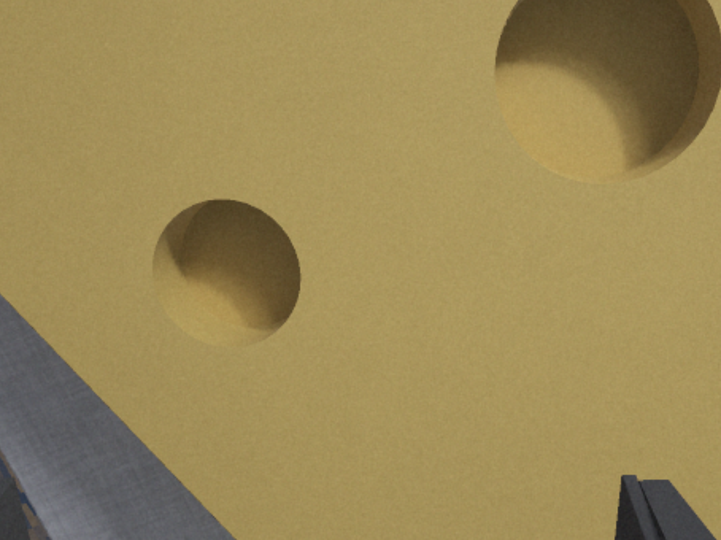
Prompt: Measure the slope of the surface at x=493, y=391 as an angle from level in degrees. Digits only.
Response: 0

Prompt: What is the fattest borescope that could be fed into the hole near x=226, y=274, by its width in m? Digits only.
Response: 0.034

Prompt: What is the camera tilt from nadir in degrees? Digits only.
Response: 13

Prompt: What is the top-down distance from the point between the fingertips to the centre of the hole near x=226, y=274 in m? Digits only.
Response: 0.042

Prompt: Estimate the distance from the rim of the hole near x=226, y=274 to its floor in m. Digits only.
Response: 0.019

